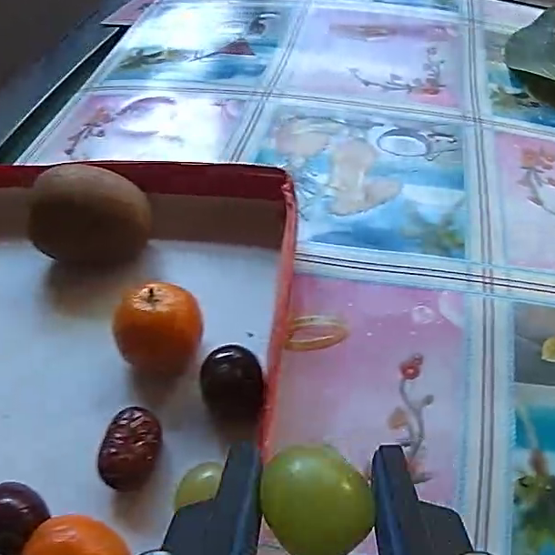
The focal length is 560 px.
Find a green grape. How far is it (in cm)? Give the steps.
Location: (317, 503)
Endpoints: (276, 540), (352, 464)
Apparent span = √((352 - 276)² + (540 - 464)²) = 107 px
True span ≈ 2.3 cm
Depth = focal length · true span / apparent span = 560 · 2.3 / 107 = 12.0 cm
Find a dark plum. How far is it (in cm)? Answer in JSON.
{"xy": [233, 383], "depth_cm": 19.9}
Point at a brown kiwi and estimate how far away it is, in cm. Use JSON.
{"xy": [89, 212], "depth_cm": 23.5}
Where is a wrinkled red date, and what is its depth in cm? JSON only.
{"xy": [130, 449], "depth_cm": 18.3}
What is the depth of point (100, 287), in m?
0.25
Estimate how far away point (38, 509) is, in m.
0.17
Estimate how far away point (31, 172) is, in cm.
26.8
